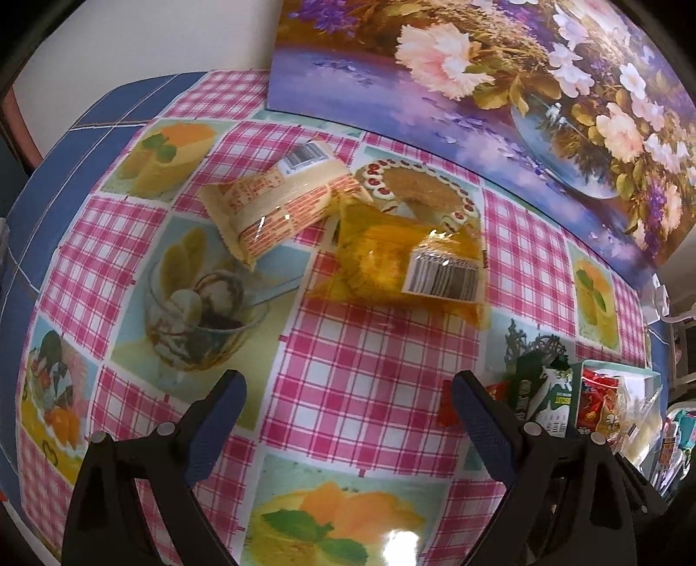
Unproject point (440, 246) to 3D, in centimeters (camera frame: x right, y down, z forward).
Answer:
(4.7, -2.7, 12.7)

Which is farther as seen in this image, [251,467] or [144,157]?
[144,157]

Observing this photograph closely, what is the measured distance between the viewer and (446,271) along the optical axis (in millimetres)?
129

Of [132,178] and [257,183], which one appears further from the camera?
[132,178]

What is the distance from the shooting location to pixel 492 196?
21.7 cm

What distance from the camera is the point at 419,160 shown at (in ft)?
0.71

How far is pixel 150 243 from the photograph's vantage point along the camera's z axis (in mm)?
154

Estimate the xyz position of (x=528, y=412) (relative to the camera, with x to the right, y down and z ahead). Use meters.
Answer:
(0.111, 0.069, 0.125)

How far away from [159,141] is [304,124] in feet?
0.51

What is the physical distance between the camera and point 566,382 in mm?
121

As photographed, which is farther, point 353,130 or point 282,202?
point 353,130

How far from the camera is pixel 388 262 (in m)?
0.13

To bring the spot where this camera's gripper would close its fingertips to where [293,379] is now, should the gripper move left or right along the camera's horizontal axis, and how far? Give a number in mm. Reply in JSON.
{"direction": "left", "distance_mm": 29}

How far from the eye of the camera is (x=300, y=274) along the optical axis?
0.535 ft

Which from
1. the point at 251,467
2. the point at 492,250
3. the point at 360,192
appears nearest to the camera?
the point at 251,467

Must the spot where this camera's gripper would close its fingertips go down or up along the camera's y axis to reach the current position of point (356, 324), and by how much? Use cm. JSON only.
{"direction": "up", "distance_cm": 2.0}

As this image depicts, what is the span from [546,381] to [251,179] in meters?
0.21

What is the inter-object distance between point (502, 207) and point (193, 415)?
275 millimetres

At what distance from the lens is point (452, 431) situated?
0.469ft

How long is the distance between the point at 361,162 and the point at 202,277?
0.501 feet

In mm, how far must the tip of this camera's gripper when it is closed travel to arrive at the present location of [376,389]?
29

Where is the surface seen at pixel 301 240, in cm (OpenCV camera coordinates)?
(-3.0, -3.8, 17.1)

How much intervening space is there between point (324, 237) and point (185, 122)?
22.0 centimetres

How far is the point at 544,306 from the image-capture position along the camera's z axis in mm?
186

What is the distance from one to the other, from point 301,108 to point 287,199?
0.15 m

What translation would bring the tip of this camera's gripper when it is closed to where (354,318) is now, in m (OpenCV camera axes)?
(0.005, -0.023, 0.028)

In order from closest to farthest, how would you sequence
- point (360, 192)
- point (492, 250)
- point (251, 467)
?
point (251, 467) < point (360, 192) < point (492, 250)
